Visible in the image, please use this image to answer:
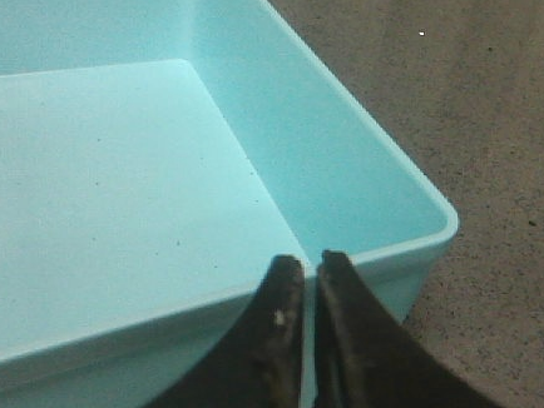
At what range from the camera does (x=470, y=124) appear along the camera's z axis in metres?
0.47

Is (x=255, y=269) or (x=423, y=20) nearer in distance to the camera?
(x=255, y=269)

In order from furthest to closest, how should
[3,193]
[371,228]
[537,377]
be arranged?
[3,193] → [537,377] → [371,228]

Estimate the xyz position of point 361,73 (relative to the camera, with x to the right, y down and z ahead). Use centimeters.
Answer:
(7.5, -11.0, 50.7)

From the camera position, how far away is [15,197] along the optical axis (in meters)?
0.34

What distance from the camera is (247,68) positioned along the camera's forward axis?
35.7 cm

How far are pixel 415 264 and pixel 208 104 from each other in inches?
9.65

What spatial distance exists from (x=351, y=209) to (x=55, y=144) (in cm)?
19.5

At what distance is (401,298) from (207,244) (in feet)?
0.42

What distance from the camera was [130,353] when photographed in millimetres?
183

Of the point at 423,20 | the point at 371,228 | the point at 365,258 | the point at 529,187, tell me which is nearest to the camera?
the point at 365,258

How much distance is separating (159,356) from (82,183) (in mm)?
186

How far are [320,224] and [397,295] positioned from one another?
0.09 metres

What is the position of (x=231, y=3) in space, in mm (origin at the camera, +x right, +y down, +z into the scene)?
(-24, -120, 363)

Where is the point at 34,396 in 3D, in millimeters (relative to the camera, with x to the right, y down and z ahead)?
(-64, 52, 179)

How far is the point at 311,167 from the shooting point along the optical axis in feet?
0.99

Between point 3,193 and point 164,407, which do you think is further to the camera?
point 3,193

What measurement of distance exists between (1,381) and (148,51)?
312 mm

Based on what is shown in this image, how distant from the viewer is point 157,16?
422mm

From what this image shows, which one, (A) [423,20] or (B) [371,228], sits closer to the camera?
(B) [371,228]

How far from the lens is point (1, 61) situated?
16.12 inches

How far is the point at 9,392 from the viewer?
0.17m

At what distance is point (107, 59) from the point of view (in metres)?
0.43
